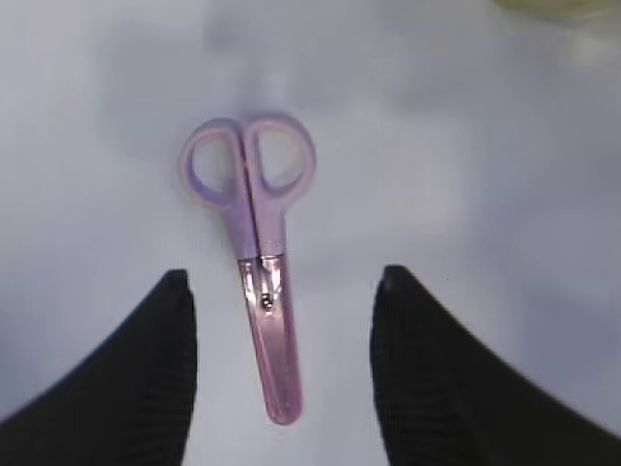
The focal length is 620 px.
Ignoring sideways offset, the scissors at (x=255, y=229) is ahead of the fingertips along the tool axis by 0.12 m.
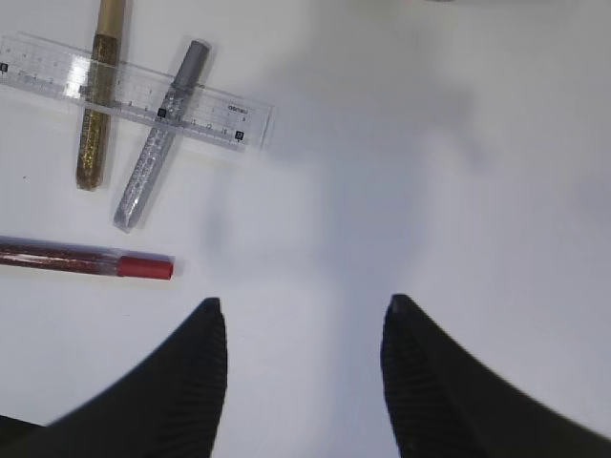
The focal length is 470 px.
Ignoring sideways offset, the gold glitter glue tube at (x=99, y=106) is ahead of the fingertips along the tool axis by 0.20 m.
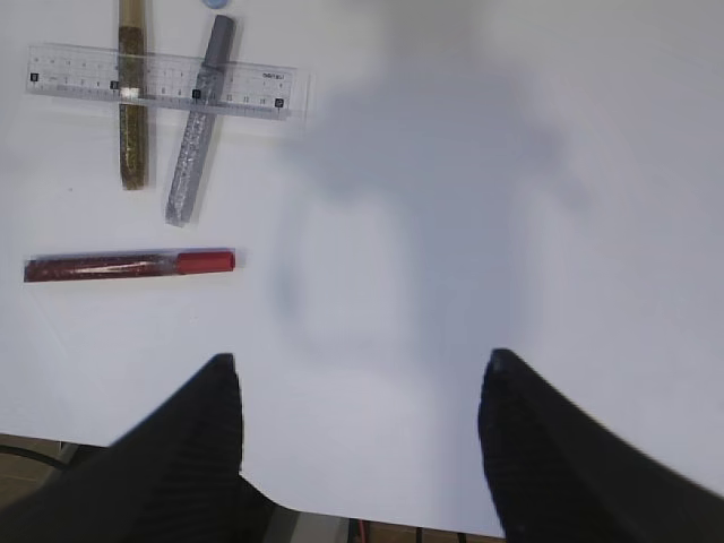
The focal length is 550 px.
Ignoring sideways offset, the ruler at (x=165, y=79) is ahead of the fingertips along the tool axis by 0.26 m.
